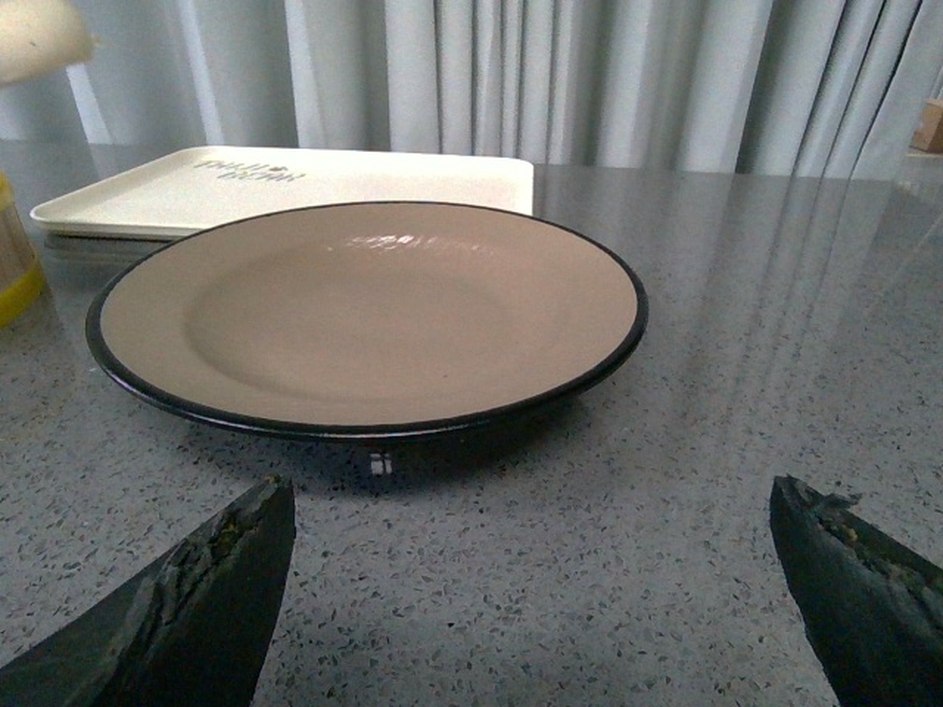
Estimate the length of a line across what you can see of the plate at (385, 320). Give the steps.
Real size ≈ 20.3 cm
Edges: (87, 321), (646, 321)
Size in the image = 646 - 87 = 559 px
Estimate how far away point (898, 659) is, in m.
0.07
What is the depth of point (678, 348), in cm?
30.5
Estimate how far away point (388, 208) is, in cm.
33.8
